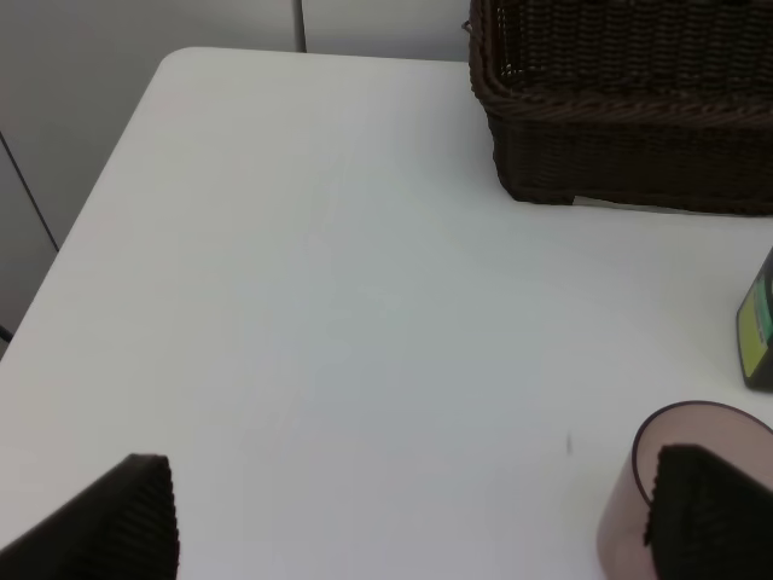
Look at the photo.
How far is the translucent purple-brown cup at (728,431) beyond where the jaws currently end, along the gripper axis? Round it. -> Roughly 17 centimeters.
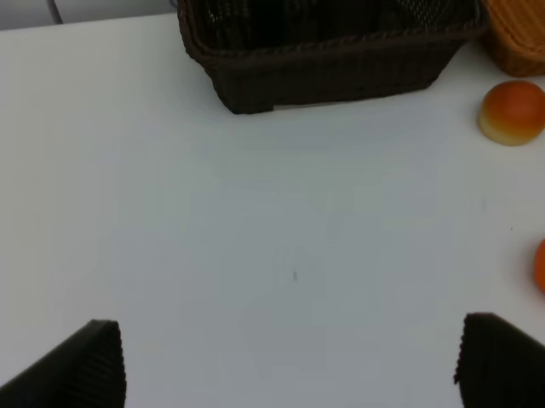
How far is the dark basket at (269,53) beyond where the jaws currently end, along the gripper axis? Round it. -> Roughly 38 centimeters.
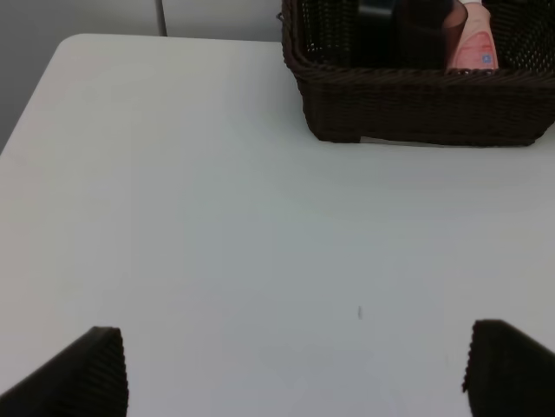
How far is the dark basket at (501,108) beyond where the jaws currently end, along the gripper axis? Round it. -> Roughly 38 centimeters.
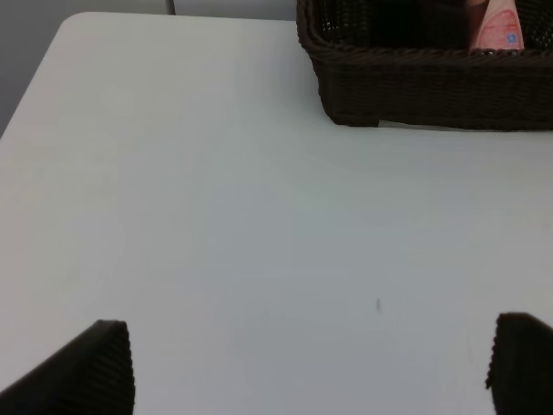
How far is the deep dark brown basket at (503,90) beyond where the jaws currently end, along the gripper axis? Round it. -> Roughly 38 centimeters.
